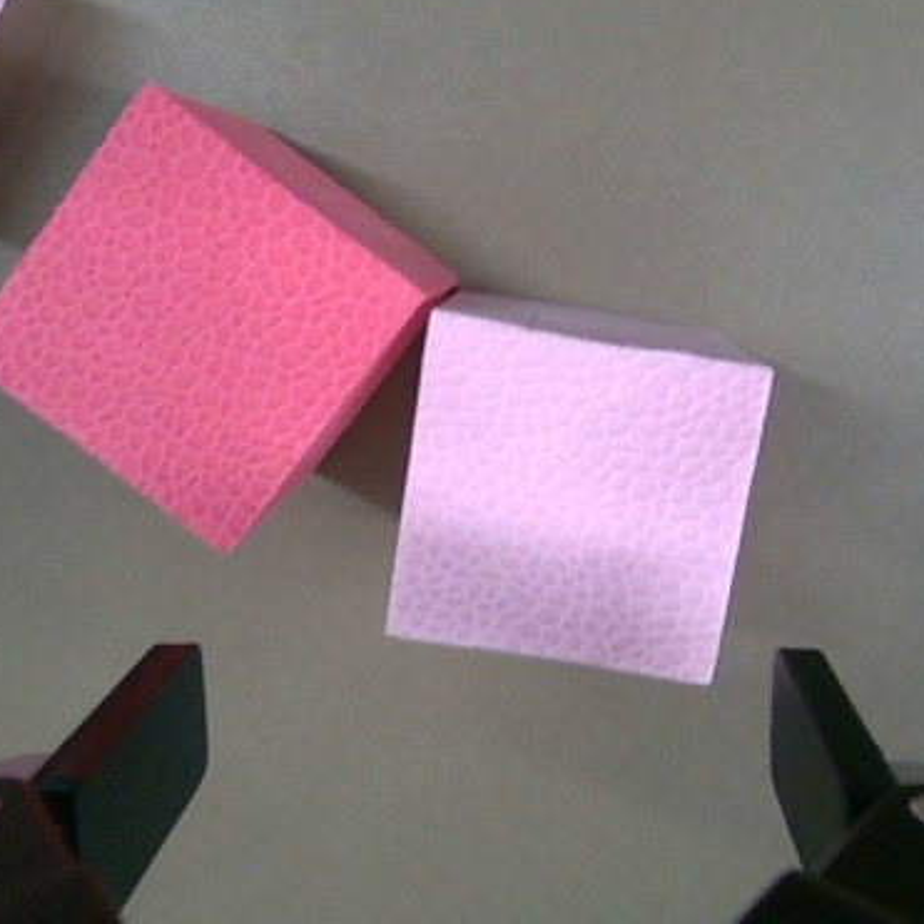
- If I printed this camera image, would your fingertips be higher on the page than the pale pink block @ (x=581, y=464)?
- No.
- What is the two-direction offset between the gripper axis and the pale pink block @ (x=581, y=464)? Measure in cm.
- Go 1.6 cm right and 3.9 cm up.
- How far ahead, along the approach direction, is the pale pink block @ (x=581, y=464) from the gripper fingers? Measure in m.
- 0.009 m forward.
